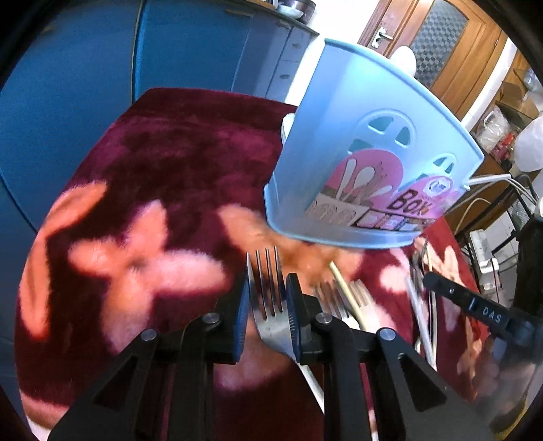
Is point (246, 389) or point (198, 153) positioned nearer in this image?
point (246, 389)

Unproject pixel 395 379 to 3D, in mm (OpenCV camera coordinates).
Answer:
(39, 48, 43)

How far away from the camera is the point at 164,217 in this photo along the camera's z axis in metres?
0.14

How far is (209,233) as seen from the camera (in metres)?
0.14

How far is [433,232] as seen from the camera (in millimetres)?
258

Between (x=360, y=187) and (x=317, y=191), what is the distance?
0.092ft

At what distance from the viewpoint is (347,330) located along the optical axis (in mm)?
68

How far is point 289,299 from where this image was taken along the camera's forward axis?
0.10m

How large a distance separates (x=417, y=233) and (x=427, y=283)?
58mm

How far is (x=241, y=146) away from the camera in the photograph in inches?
8.51

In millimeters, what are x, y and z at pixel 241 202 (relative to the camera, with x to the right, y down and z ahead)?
(-24, -19, 168)

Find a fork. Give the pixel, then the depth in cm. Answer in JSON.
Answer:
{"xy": [269, 305], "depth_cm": 11.8}

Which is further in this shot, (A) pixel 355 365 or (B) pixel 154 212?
(B) pixel 154 212

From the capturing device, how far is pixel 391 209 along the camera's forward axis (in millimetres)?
139

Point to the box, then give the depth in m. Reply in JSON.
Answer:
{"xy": [345, 153], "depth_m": 0.103}

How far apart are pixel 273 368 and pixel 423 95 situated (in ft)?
0.55

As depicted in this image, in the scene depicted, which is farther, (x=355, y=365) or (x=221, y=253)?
(x=221, y=253)

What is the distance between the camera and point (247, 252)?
139mm

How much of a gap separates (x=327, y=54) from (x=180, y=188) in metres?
0.14
